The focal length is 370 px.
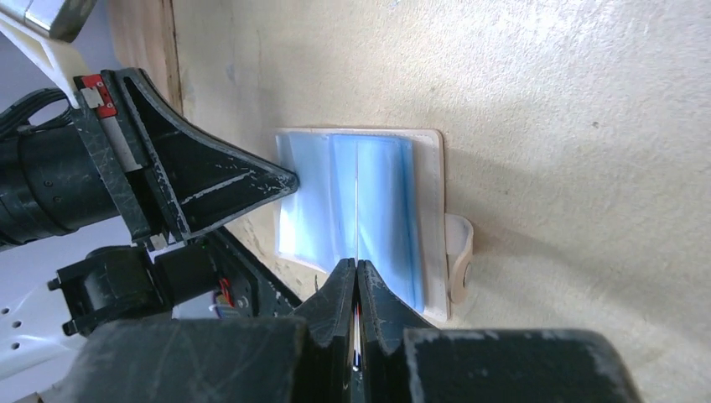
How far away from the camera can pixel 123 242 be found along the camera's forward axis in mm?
653

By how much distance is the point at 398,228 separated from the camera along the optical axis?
199mm

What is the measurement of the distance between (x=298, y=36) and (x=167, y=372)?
0.750 feet

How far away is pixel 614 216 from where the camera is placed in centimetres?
12.5

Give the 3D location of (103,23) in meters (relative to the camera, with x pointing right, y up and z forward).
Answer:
(-0.371, 0.263, 0.515)

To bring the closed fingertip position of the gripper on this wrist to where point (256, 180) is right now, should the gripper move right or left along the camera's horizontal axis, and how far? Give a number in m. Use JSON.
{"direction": "left", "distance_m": 0.069}

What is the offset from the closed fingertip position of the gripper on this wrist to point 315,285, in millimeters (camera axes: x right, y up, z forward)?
(-37, -38, 152)

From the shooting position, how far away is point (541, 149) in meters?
0.14

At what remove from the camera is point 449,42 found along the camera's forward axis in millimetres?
151

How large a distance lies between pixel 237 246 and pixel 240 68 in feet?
0.64

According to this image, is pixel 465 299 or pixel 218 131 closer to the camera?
pixel 465 299

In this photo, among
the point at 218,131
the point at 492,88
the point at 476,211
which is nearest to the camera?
the point at 492,88

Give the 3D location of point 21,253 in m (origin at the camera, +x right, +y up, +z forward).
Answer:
(-0.535, -0.074, 0.565)

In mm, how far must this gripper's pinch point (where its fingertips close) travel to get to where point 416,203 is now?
55

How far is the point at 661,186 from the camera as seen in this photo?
0.369 feet

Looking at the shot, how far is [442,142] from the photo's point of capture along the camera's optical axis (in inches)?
6.63

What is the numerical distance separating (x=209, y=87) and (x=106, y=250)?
7.89 inches

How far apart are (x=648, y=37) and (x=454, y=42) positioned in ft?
0.22

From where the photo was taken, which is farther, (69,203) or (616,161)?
(69,203)

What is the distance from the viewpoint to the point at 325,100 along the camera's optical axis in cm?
22.3

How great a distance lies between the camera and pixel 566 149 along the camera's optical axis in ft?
0.43

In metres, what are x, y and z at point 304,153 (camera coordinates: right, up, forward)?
(-0.039, 0.036, 0.248)

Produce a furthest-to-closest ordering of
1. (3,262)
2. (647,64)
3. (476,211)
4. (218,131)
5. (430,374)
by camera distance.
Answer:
(3,262) > (218,131) > (476,211) > (647,64) > (430,374)

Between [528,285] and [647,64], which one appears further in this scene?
[528,285]

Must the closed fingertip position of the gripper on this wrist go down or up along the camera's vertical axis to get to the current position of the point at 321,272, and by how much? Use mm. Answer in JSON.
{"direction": "down", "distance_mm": 25}

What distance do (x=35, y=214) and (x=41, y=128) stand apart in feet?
0.15

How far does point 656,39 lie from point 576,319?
0.335ft
